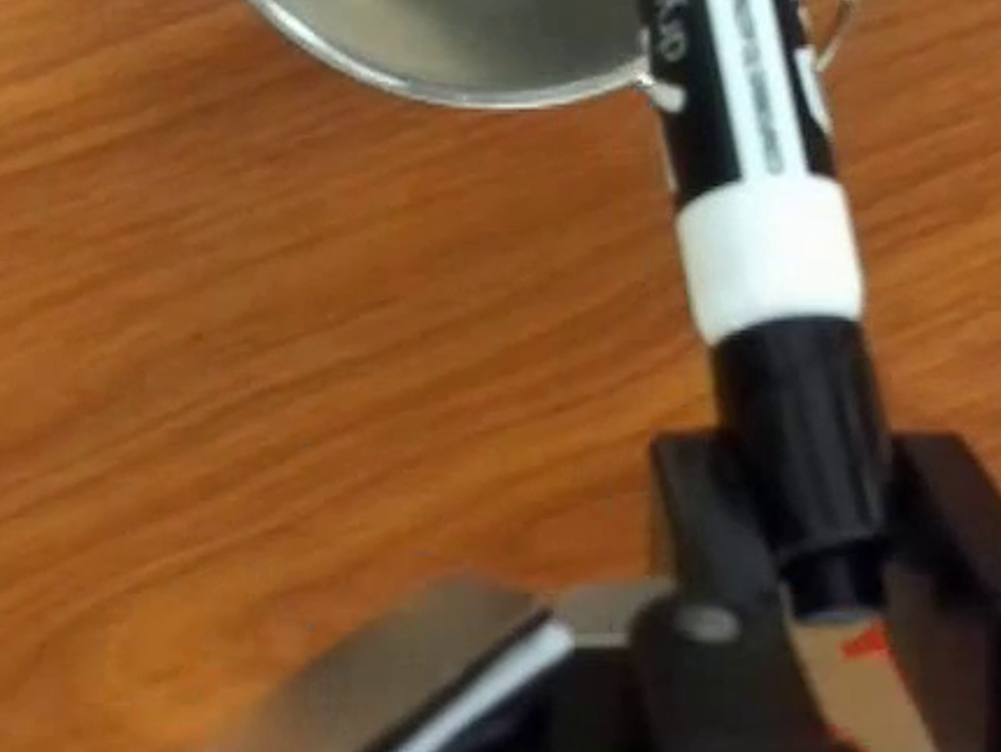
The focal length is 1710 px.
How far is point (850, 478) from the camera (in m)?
0.161
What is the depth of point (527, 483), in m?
0.358
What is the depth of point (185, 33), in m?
0.305
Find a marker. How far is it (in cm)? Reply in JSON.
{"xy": [760, 203], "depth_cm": 16.9}
